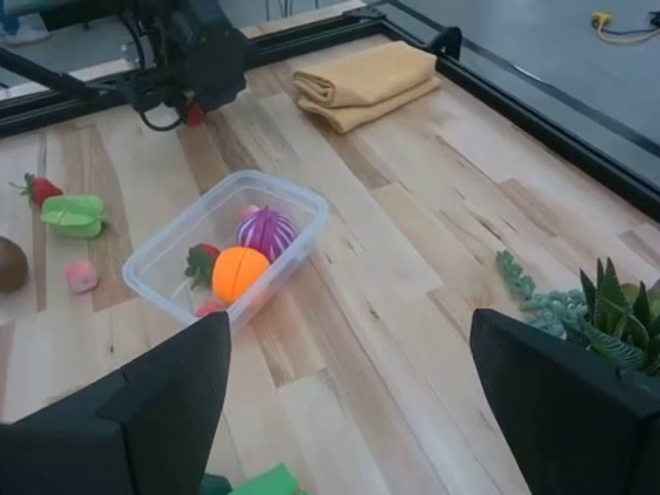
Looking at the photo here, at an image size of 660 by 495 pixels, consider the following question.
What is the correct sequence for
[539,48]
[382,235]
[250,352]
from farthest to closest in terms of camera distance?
[539,48]
[382,235]
[250,352]

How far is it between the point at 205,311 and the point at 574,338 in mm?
284

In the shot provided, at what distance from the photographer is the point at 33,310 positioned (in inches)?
16.52

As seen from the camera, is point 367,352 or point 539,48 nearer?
point 367,352

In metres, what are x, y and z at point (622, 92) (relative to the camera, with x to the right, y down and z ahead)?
(1.544, -0.819, 2.422)

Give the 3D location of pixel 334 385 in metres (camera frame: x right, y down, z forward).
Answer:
(0.003, 0.109, 0.352)

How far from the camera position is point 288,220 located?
1.437 ft

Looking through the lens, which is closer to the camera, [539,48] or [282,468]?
[282,468]

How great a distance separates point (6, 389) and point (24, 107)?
0.493 metres

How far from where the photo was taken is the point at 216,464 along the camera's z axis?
1.036ft

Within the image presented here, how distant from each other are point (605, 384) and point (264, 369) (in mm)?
322

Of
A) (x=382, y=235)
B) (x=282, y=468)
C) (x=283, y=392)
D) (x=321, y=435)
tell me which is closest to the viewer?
(x=282, y=468)

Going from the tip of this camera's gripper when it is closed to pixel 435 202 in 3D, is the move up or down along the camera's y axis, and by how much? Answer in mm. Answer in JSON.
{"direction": "up", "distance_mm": 68}

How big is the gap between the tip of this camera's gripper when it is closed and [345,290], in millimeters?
308

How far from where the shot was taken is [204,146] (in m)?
0.595

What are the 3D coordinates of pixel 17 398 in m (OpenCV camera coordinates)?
(-0.261, 0.125, 0.357)

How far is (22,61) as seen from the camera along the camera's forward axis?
0.589m

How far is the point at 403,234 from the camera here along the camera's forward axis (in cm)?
46.1

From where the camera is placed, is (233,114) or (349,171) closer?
(349,171)

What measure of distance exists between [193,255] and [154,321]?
0.072 m

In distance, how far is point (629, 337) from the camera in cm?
26.3

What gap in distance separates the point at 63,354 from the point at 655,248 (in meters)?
0.553

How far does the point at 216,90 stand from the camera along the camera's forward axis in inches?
20.49

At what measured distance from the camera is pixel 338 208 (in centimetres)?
49.5

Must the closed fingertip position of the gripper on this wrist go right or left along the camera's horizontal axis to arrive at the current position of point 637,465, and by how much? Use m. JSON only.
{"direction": "right", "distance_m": 0.036}

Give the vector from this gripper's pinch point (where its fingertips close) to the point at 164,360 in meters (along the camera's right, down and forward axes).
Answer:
(-0.034, 0.001, -0.033)

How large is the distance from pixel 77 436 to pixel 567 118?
264.0 centimetres
